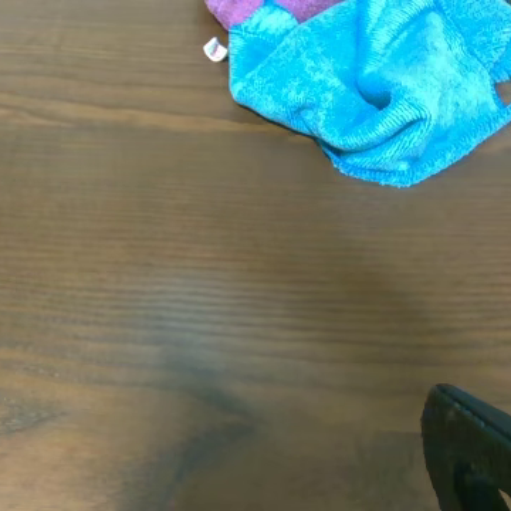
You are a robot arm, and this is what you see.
Input: Could you tell me the side and height adjustment to line the gripper up with the small white care label? No need to be exact. Don't use digits.
Output: One centimetre right, seven centimetres up.
Input: Exercise: find the lateral displacement from the fingertips to the cloth @ (375, 75). No need to be exact. Don't use digits.
Output: Eleven centimetres right.
Input: Tell me whether the jaws would still fall short of the cloth @ (375, 75) once pushed 51 centimetres along their axis. Write 1 for yes and 0 for no.
Output: 0
Input: How far should I advance the hand so its fingertips are level with the small white care label? No need to be exact. Don't use digits.
Output: Thirty-one centimetres.
